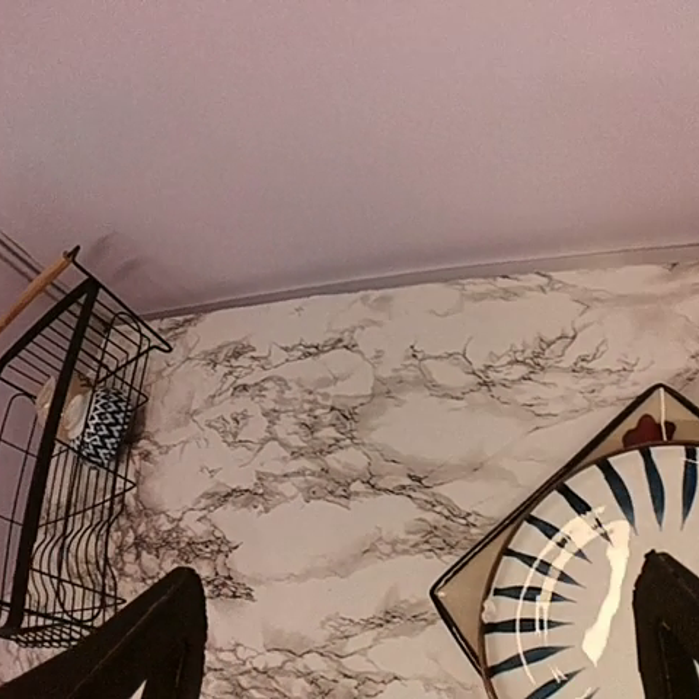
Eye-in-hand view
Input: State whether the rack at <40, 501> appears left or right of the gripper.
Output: Going by the photo, left.
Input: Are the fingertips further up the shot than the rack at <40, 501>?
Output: No.
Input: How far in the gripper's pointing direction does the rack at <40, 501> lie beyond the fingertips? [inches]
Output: 7.7 inches more.
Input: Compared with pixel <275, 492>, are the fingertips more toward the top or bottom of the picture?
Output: The fingertips are nearer the bottom of the picture than pixel <275, 492>.
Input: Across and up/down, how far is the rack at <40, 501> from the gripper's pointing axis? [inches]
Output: Go 13.2 inches left and 7.6 inches down.
